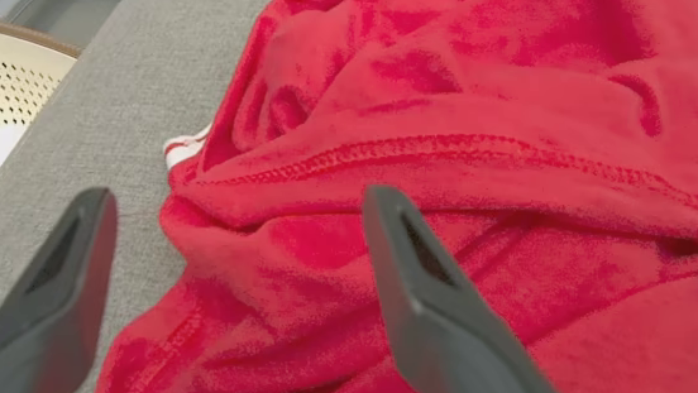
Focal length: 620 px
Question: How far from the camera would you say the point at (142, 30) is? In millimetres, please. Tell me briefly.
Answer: 283mm from the camera.

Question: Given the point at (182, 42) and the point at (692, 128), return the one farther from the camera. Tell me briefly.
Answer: The point at (182, 42) is more distant.

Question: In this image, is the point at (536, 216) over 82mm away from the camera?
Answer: Yes

